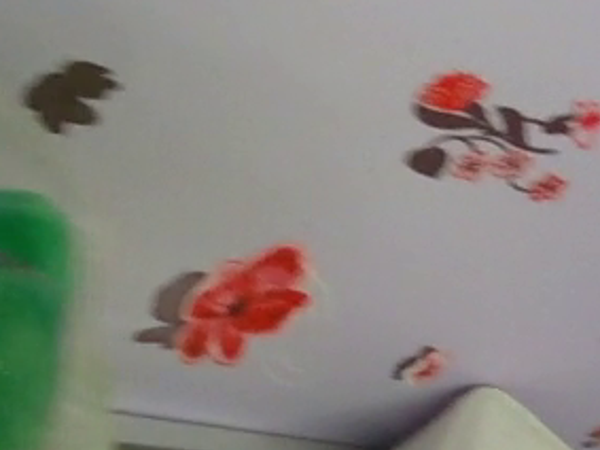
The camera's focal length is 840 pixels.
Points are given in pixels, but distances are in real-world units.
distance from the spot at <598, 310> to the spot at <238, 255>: 264 millimetres
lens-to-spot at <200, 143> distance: 394 millimetres
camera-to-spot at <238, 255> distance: 458 millimetres
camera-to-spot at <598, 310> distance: 561 millimetres
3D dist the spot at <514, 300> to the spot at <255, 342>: 169 millimetres
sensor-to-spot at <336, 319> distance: 518 millimetres
